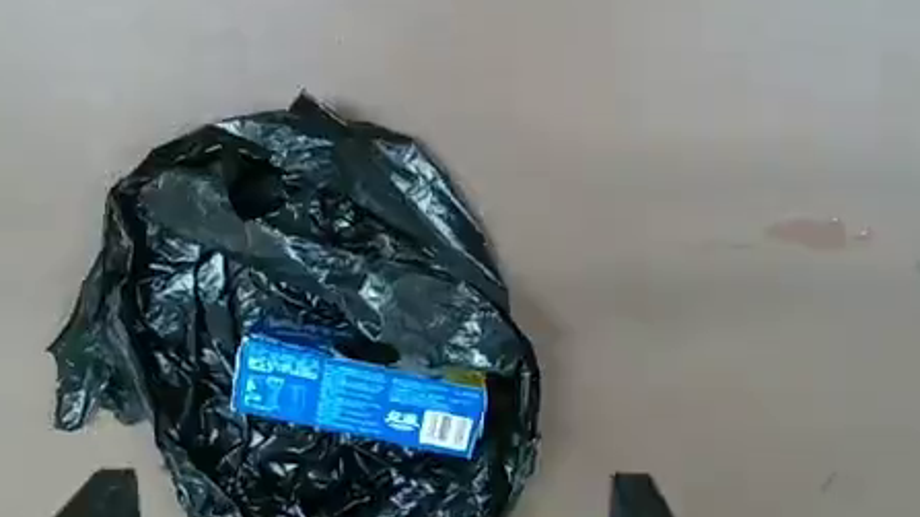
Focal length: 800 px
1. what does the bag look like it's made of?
thin, shiny plastic
2. i wonder if the blue snack seen at (359, 394) is wider than 3cm
True or false?
True.
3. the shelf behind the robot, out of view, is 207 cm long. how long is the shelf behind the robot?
207 cm
4. Let me know the length of the blue snack seen at (359, 394). Measure in cm. A rough figure will do. Digits only.
18
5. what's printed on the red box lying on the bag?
the box is actually blue, and it has pale text and a barcode on it.
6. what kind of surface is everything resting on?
a plain, flat beige-grey surface
